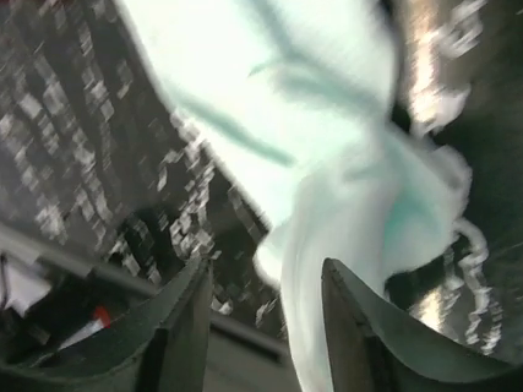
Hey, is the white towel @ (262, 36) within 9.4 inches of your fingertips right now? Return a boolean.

True

